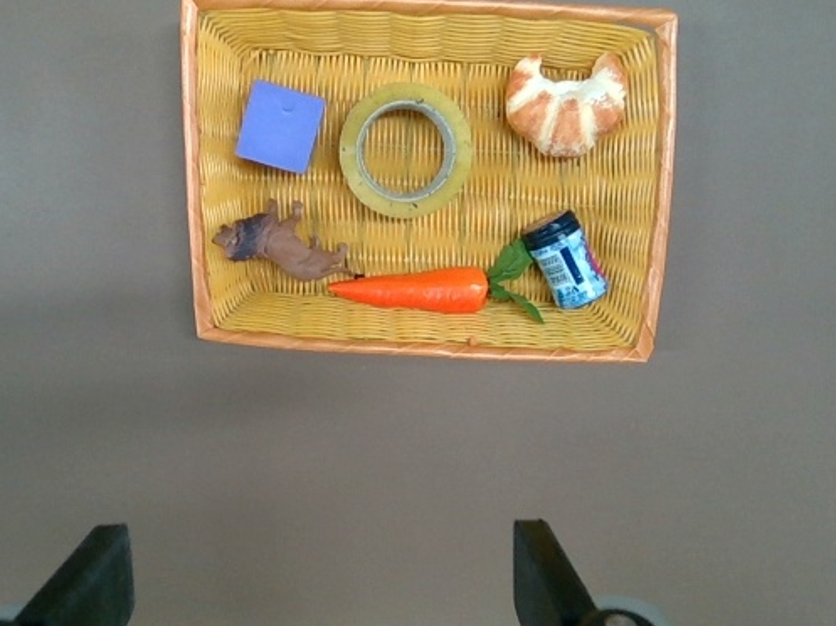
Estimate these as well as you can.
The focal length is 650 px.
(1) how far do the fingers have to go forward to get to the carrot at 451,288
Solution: ~16.5 in
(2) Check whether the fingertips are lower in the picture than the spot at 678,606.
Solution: no
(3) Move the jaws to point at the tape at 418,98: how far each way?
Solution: right by 2.2 in; up by 7.0 in
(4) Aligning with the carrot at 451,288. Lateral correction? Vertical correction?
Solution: right by 3.5 in; up by 0.7 in
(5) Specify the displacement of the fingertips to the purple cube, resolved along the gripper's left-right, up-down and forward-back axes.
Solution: left by 2.2 in; up by 5.8 in; forward by 15.0 in
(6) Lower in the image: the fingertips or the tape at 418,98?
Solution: the fingertips
